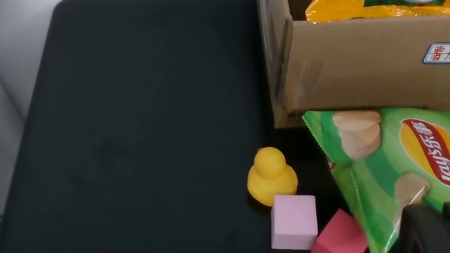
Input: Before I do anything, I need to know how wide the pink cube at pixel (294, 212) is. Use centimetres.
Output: I'd estimate 3.8 cm.
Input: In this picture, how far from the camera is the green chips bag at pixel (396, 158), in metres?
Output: Estimated at 0.382 m.
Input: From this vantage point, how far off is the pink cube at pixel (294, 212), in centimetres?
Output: 41.1 cm, roughly.
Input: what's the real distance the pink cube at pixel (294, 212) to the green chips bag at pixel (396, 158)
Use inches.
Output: Around 3.8 in, point to point.
